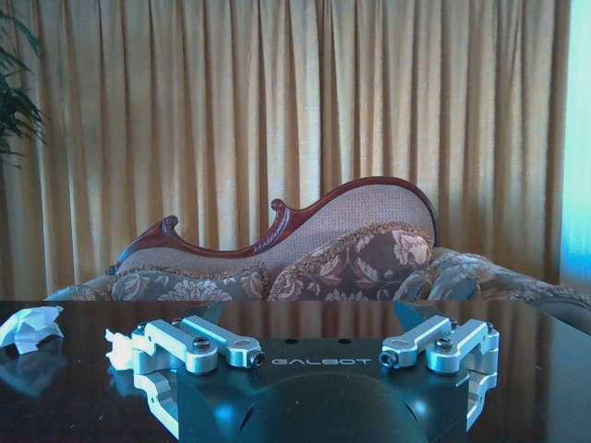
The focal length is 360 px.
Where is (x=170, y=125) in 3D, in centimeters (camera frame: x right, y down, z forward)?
(-79.3, -63.8, 235.8)

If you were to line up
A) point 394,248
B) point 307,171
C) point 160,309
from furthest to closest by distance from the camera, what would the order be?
1. point 307,171
2. point 394,248
3. point 160,309

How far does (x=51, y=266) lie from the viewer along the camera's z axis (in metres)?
2.428

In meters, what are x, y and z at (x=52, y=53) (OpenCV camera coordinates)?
(-1.562, -1.106, 2.334)

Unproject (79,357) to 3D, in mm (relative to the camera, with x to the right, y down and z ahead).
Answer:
(-268, 170, 452)

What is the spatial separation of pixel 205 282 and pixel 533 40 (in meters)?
2.496

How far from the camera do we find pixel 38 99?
2358mm

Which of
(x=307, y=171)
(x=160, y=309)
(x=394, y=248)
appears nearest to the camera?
(x=160, y=309)

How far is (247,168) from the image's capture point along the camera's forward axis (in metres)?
2.366

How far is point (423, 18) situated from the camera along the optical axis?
2289mm

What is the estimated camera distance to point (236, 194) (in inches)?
93.65

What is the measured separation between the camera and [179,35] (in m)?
2.309

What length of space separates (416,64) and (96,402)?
251.0 centimetres

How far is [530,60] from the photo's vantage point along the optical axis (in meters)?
2.295

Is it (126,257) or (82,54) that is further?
(82,54)

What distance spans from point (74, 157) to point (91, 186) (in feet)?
0.739

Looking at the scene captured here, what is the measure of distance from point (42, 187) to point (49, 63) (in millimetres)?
817

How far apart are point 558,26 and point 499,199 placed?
1131 mm

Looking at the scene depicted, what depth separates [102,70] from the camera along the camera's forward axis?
2344 mm

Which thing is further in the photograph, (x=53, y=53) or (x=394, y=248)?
(x=53, y=53)

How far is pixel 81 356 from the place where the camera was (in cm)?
45.2

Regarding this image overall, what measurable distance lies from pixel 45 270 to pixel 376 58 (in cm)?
262.0
